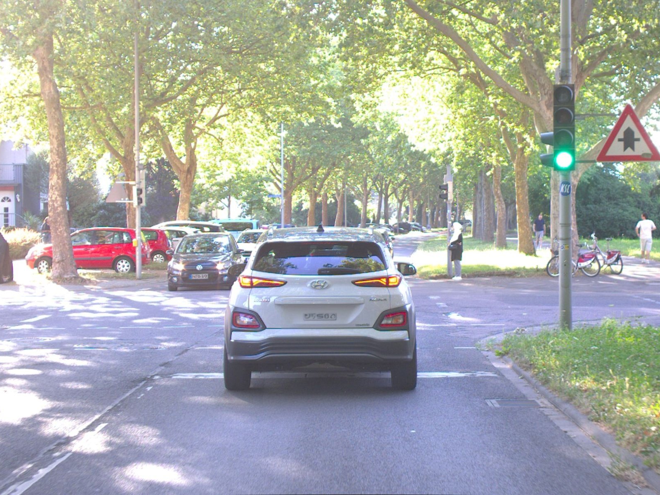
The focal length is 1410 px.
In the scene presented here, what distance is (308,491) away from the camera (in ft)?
27.3

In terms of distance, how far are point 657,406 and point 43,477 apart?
15.1ft

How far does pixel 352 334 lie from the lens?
12.4m

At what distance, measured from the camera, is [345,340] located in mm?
12257

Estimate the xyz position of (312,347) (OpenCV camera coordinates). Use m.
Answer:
(-0.15, 0.88, 12.40)

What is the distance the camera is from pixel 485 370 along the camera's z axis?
603 inches

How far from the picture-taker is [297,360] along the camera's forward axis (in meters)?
12.4

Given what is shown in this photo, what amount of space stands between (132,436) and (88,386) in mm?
3823

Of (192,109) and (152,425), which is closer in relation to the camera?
(152,425)

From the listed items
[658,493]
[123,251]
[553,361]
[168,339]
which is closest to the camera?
[658,493]

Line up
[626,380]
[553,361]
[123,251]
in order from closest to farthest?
[626,380] → [553,361] → [123,251]

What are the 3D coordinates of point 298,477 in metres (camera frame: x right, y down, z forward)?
(-0.19, 1.42, 8.81)

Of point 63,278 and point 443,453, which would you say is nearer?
point 443,453

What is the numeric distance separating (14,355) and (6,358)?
10.6 inches

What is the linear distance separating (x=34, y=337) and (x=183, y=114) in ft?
119

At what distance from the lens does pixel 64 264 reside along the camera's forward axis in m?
40.9

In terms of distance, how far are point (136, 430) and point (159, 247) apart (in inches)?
1387

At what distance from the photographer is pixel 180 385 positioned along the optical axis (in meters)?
13.9

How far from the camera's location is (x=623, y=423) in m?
10.5

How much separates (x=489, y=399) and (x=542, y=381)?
1448mm

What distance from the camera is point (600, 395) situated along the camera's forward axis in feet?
39.5

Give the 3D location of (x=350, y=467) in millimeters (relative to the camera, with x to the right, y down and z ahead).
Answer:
(130, 1404, 9085)
